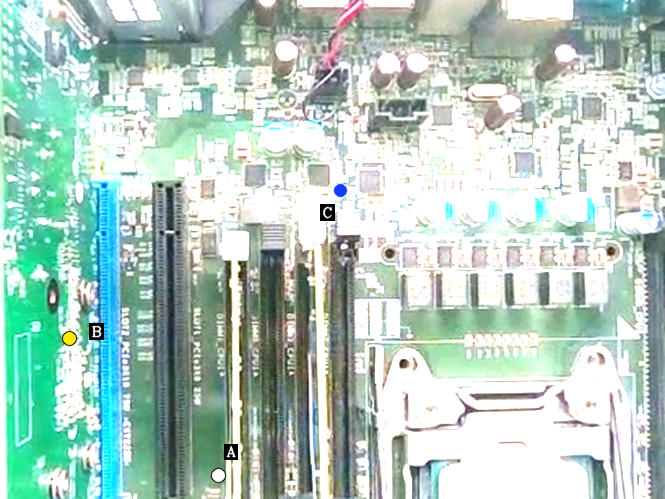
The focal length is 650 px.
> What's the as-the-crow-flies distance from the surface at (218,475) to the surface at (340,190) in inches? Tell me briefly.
~3.5 in
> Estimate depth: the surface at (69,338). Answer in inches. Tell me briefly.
5.7 in.
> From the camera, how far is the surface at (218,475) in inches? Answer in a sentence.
The surface at (218,475) sits about 7.1 in away.
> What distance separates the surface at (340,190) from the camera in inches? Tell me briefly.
Close to 7.5 in.
